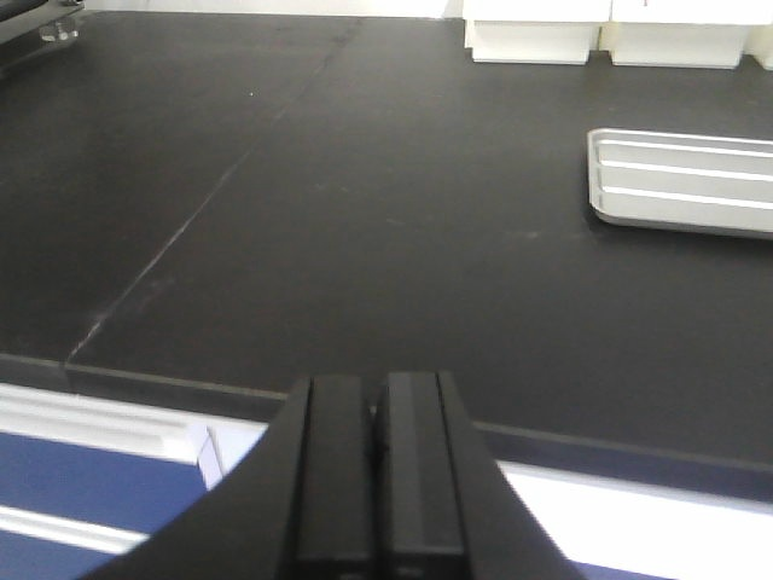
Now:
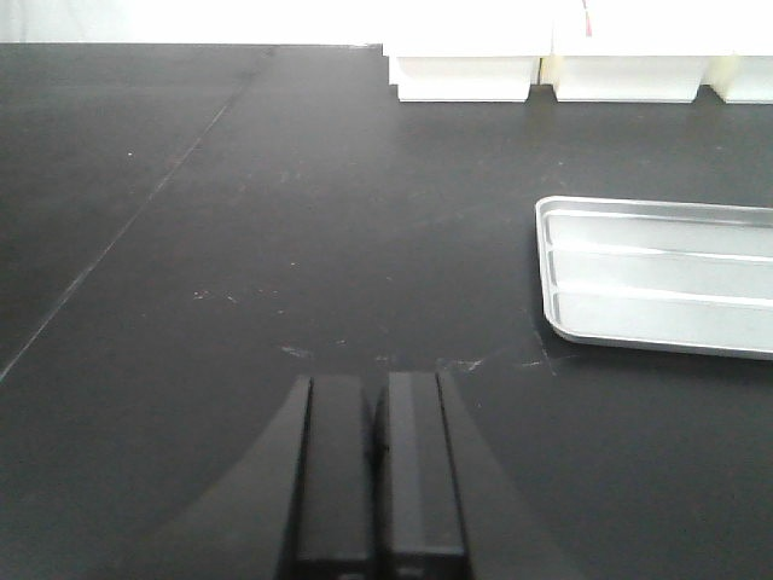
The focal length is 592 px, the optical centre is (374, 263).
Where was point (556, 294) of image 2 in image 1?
[601, 194]
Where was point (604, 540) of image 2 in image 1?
[620, 331]
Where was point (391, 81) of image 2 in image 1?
[467, 45]
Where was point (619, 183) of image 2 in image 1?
[661, 125]
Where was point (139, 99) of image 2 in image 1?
[251, 56]
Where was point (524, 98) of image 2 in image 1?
[584, 61]
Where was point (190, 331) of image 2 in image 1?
[315, 207]
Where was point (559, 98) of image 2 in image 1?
[615, 62]
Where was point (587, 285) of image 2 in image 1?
[625, 190]
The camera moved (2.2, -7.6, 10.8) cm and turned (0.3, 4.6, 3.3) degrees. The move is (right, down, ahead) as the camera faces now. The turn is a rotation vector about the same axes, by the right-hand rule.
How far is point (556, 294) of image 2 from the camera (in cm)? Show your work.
Same point in image 1: (601, 194)
Lens distortion: small
Corrected for the turn = (601, 194) rotated by (-0.3, -4.6, -3.3) degrees = (544, 188)
Shift in y = 188 - 294 = -106 px
Pixels from centre = 188 - 263 = -75 px
Depth = (focal length * move down - pixels from centre * move ahead) / shift = (592 * (-7.6) - (-75) * 10.8) / (-106) = (-4499.2 - (-810)) / (-106) = -3689.2 / (-106) = 34.8 cm
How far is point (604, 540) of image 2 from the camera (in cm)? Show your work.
Same point in image 1: (620, 331)
Lens distortion: small
Corrected for the turn = (620, 331) rotated by (-0.3, -4.6, -3.3) degrees = (570, 320)
Shift in y = 320 - 540 = -220 px
Pixels from centre = 320 - 263 = 57 px
Depth = (focal length * move down - pixels from centre * move ahead) / shift = (592 * (-7.6) - 57 * 10.8) / (-220) = (-4499.2 - 615.6) / (-220) = -5114.8 / (-220) = 23.2 cm
